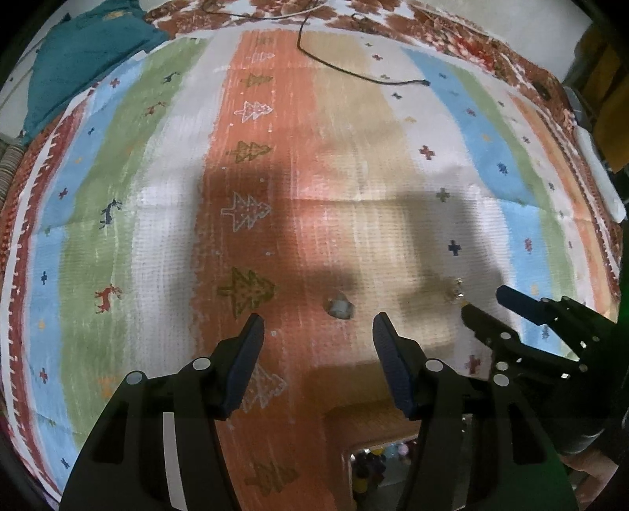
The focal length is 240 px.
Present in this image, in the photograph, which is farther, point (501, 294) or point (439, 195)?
point (439, 195)

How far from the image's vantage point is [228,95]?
226mm

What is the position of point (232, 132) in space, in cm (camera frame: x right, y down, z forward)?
(-8.7, -12.9, 21.0)

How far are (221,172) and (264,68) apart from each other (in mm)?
191

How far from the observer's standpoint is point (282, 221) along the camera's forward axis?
0.190 meters

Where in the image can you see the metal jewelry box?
(377, 468)

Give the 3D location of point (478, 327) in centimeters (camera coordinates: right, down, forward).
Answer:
(10.8, 4.6, 13.3)

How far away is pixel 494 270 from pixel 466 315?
98 mm

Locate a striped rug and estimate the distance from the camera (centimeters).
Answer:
[157,197], 17.6 centimeters

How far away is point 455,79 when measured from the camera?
0.323m

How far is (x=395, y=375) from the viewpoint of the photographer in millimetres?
83

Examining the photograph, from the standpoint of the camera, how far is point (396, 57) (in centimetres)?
30.6

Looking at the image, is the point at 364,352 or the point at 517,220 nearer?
the point at 364,352

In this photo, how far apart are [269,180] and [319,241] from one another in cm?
6.9

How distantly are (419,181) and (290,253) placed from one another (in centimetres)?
14.8

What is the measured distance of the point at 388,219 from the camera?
20.4 centimetres

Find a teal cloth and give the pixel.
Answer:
(82, 54)

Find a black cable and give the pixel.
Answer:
(354,75)

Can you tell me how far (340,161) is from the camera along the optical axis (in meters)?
0.215

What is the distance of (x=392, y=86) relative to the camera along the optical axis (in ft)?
0.887

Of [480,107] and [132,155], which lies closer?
[132,155]
